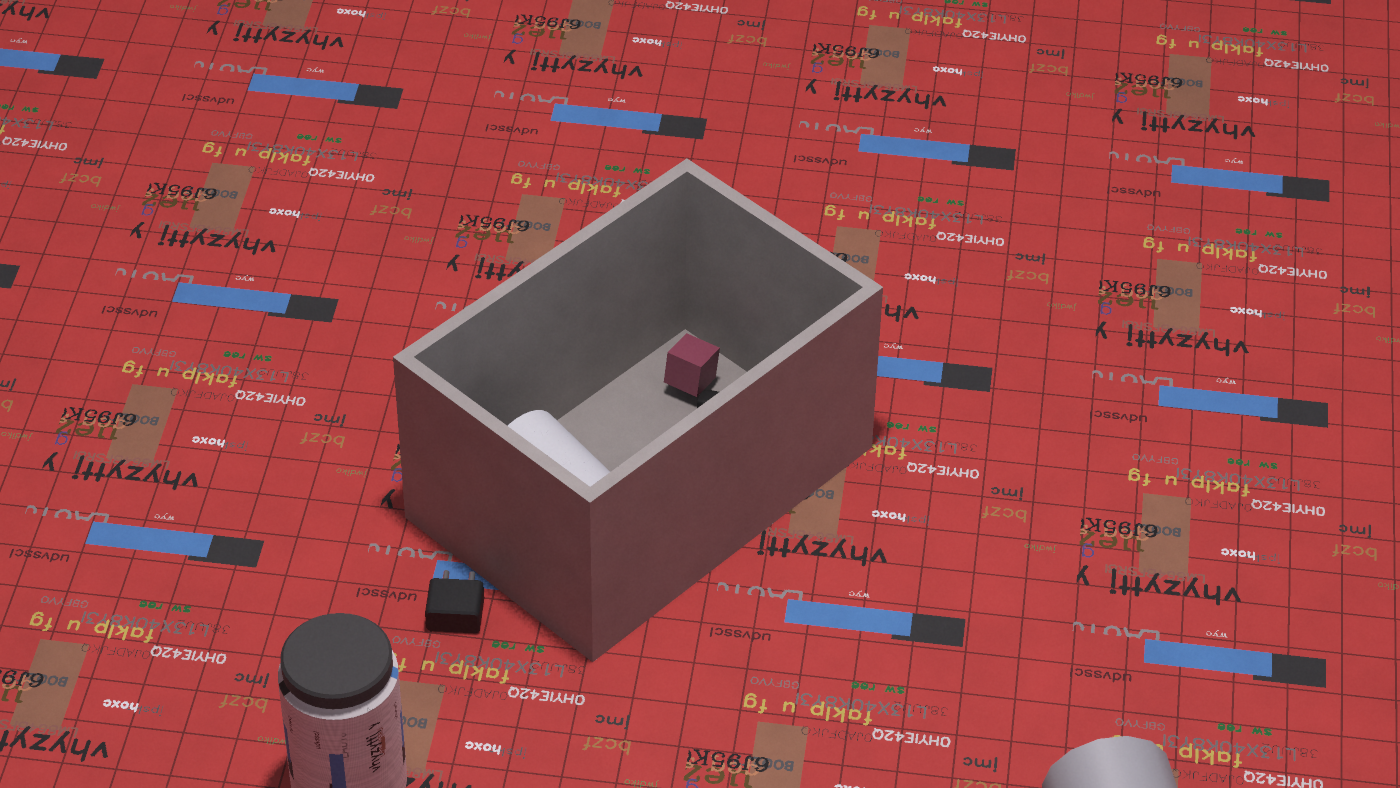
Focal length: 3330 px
How far back from the lens is the plug @ column 454, row 604?
Options: 2.40 meters | 0.72 meters | 1.31 meters | 0.39 meters
Answer:
2.40 meters
How far back from the lens is the block @ column 691, row 364?
Options: 5.10 meters | 2.55 meters | 10.24 meters | 1.27 meters
Answer:
2.55 meters
How far back from the lens is the jar @ column 342, row 705?
Options: 3.35 meters | 5.11 meters | 2.20 meters
Answer:
2.20 meters
How far back from the lens is the point at column 337, row 603?
Options: 2.43 meters | 14.97 meters | 4.46 meters | 8.17 meters
Answer:
2.43 meters
How far back from the lens is the point at column 582, row 406?
Options: 1.50 meters | 2.57 meters | 4.42 meters
Answer:
2.57 meters
How far back from the lens is the point at column 350, row 79?
Options: 1.48 meters | 2.84 meters
Answer:
2.84 meters
Can you tell if the point at column 316, row 485 is more than 1.1 meters away from the camera?
Options: No | Yes
Answer:
Yes
distance from camera to the point at column 1141, row 449?
Options: 0.25 meters | 0.54 meters | 2.55 meters | 1.17 meters
Answer:
2.55 meters
